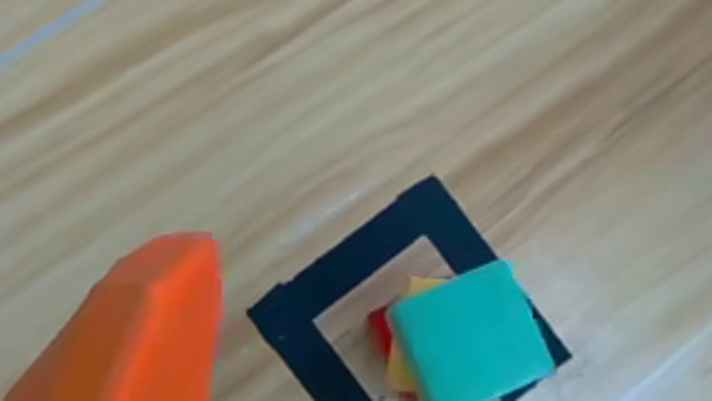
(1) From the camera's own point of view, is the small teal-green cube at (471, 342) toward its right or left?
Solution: right
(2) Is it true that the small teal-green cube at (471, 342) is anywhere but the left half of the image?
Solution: yes
